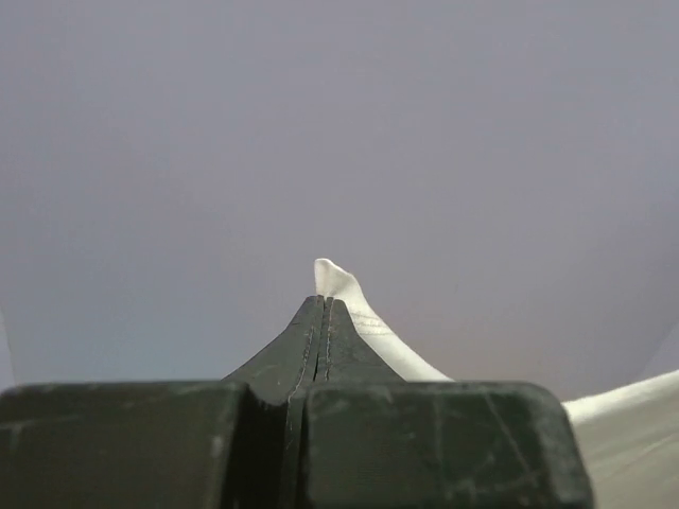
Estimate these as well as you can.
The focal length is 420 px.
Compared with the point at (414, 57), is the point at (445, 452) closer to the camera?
Yes.
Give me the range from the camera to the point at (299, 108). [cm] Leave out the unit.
52.5
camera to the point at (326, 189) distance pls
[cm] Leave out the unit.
57.8
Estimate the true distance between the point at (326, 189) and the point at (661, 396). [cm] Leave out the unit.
42.8
